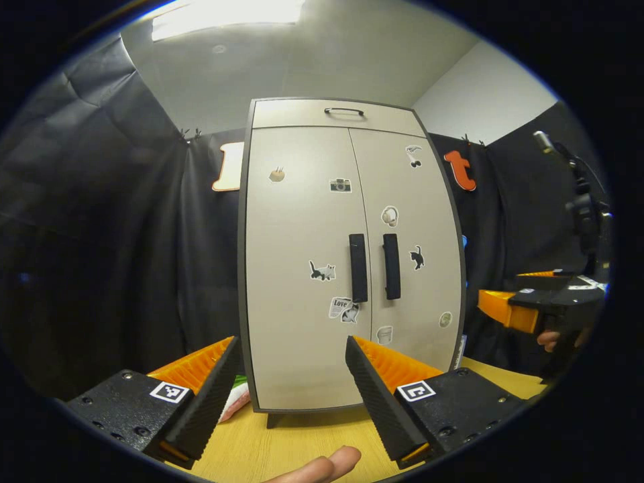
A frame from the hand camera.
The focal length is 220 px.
> Please tell me the depth of the shoe cabinet at column 350, row 254 as seen from the camera. Give it in centimeters.
38.7
